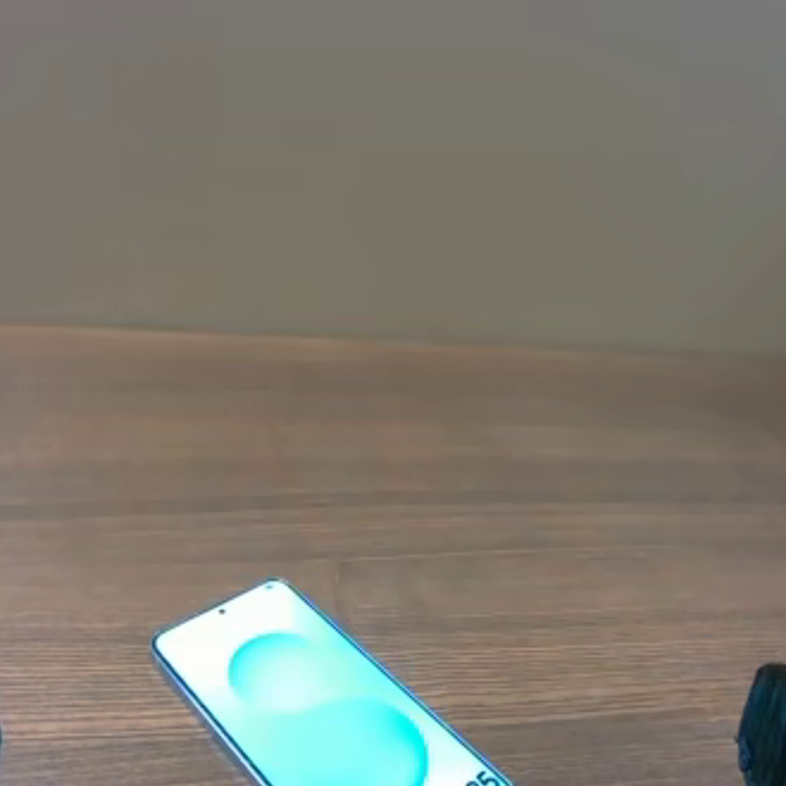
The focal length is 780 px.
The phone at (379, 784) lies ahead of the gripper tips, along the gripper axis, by 11.7 cm.
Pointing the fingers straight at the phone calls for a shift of 0.1 cm to the right and 15.8 cm down.
